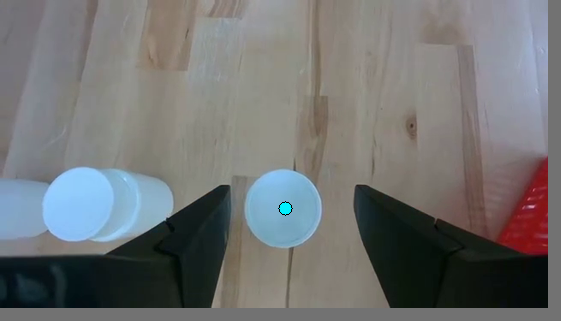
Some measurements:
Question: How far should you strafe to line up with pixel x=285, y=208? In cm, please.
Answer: left 0.5 cm

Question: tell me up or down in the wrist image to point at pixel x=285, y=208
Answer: down

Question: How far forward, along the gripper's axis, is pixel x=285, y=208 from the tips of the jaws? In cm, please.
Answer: 1.4 cm

